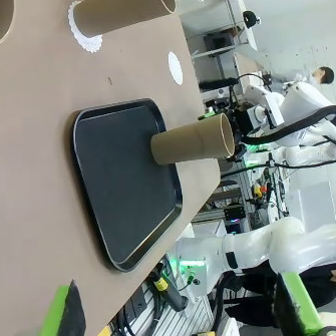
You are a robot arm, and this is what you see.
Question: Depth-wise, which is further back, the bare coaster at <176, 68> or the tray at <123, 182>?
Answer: the bare coaster

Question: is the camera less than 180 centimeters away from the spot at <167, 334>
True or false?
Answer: true

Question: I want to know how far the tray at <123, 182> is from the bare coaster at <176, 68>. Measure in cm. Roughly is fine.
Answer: 49 centimeters

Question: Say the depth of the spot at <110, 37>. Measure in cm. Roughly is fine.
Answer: 67 centimeters

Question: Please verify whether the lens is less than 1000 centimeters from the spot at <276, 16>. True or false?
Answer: true

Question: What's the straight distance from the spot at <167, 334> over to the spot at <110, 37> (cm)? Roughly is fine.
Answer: 78 centimeters

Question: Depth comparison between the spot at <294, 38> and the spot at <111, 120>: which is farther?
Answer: the spot at <294, 38>

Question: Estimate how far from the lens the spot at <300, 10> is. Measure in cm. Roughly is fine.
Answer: 451 centimeters

